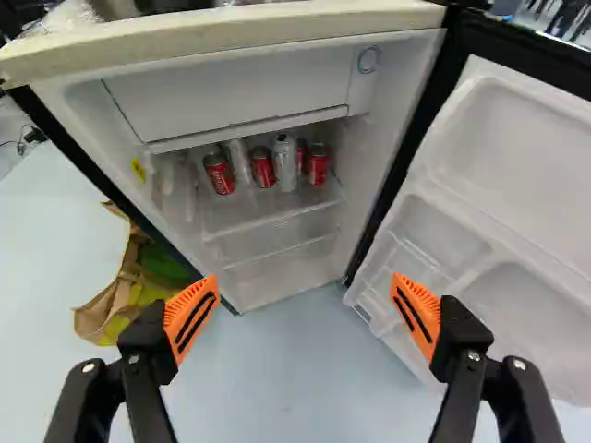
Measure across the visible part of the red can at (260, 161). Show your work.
Physical size: about 10.9 cm
Opposite edges: (258, 146), (265, 188)
Size in the image = sqrt((265 - 258)^2 + (188 - 146)^2) = 43 px
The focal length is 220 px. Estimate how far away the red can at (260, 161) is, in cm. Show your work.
Distance = focal length * physical size / size in the image = 220 * 10.9 / 43 = 55.8 cm
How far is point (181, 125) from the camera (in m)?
0.314
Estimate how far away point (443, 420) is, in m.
0.081
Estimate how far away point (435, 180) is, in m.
0.318
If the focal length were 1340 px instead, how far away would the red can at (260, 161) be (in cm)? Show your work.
Distance = focal length * physical size / size in the image = 1340 * 10.9 / 43 = 339.7 cm
